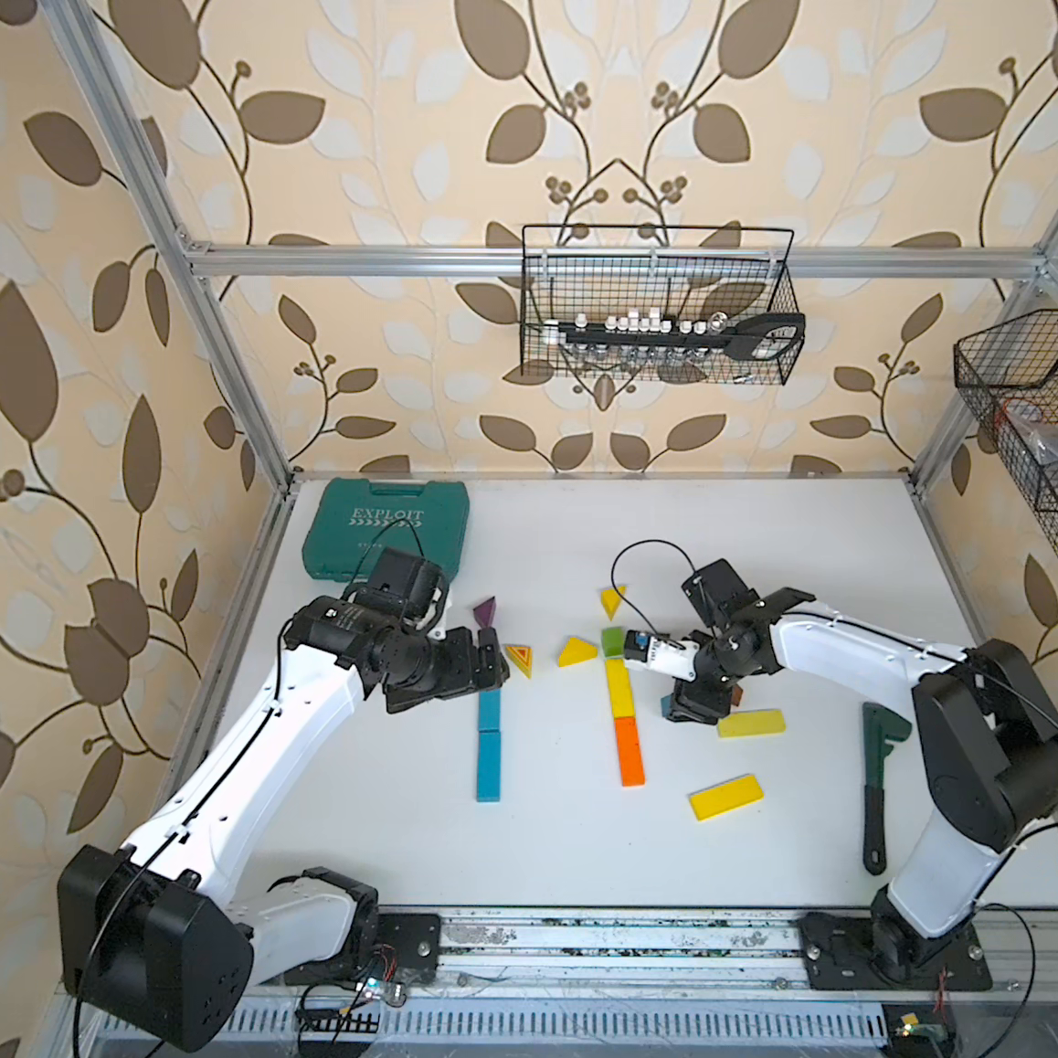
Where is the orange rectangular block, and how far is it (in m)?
(629, 742), 0.905 m
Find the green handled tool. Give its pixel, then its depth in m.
(881, 730), 0.904 m
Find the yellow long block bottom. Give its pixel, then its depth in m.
(714, 801), 0.861 m
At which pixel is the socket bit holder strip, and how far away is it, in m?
(740, 337), 0.842 m
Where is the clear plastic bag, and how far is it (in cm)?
(1046, 441), 74.1 cm
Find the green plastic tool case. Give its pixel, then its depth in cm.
(354, 524), 109.6 cm
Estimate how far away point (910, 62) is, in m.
0.767
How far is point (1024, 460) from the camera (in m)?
0.748
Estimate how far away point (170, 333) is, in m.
0.940
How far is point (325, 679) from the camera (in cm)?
50.6
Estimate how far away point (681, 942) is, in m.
0.763
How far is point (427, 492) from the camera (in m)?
1.159
